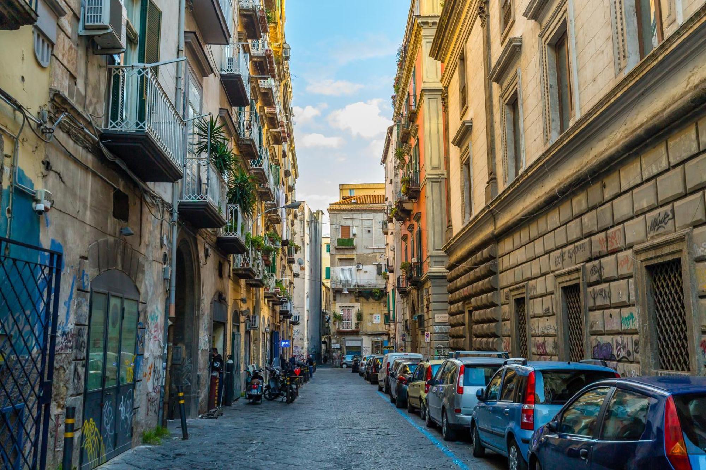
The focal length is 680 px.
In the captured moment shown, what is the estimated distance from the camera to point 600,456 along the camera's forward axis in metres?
5.24

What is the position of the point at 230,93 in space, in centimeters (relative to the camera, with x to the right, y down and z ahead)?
(-385, -445, 2130)

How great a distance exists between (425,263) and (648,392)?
2892cm

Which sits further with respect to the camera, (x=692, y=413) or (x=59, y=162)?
(x=59, y=162)

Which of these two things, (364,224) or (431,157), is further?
(364,224)

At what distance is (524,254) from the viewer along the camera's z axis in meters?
16.8

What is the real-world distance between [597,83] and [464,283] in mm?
12409

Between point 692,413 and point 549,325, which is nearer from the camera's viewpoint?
point 692,413

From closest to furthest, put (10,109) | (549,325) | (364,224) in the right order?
(10,109) → (549,325) → (364,224)

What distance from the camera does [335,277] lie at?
2940 inches

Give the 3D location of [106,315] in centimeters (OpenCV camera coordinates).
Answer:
(-366, 119, 1009)

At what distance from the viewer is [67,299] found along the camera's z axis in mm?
8688

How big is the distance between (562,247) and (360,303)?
6098 centimetres

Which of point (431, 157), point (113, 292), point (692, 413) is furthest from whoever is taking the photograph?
point (431, 157)

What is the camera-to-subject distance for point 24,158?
743 cm

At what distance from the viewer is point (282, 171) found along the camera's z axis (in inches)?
1817

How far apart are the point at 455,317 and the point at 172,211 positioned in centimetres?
1423

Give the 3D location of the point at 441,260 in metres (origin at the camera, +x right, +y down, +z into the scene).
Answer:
(4.25, 1.23, 32.50)

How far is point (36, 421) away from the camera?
6566mm

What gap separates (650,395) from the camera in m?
4.94

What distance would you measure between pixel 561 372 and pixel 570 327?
18.8 ft

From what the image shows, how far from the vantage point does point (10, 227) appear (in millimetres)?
7113

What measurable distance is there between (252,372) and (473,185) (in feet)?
32.0
